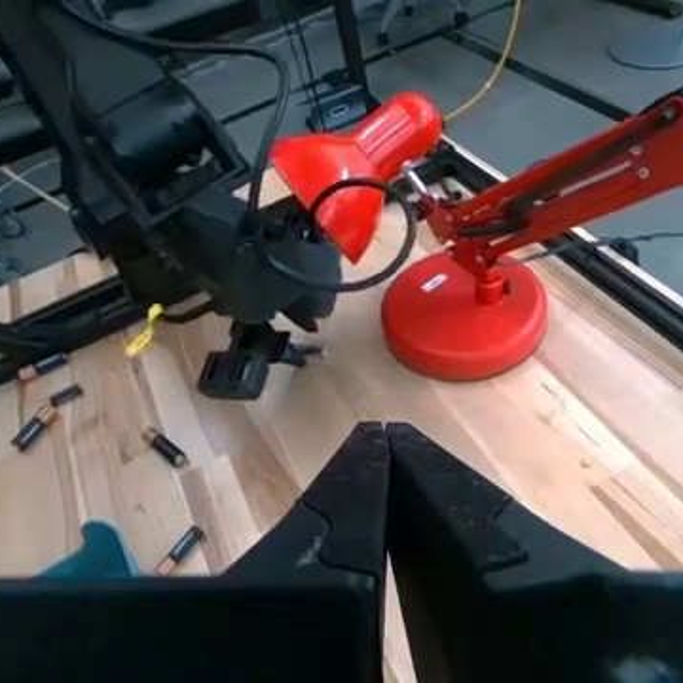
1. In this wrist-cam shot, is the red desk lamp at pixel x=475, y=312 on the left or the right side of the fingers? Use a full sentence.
Horizontally, the red desk lamp at pixel x=475, y=312 is offset from the gripper to the right.
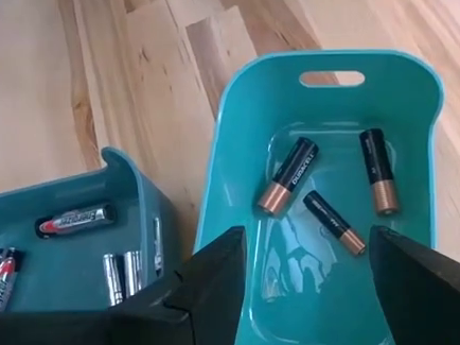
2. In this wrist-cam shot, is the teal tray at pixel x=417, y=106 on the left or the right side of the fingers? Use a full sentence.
Horizontally, the teal tray at pixel x=417, y=106 is offset from the gripper to the right.
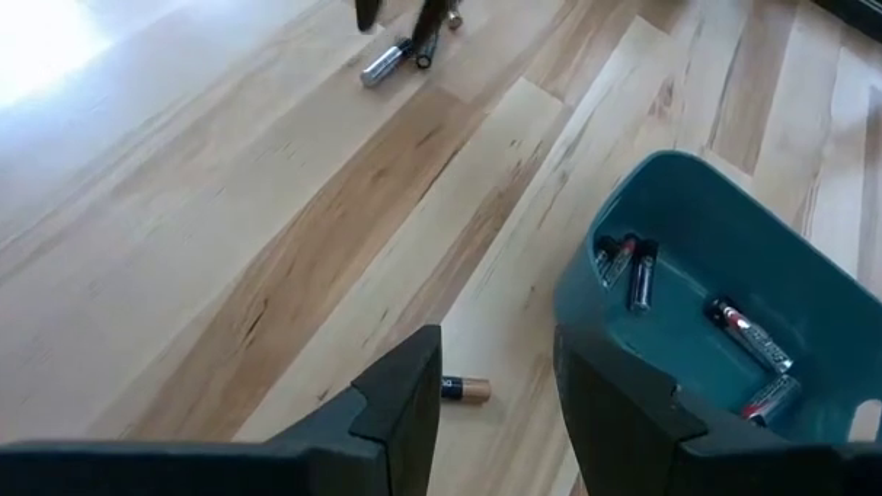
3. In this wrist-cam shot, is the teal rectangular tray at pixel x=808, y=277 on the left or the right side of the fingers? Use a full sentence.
Horizontally, the teal rectangular tray at pixel x=808, y=277 is offset from the gripper to the right.
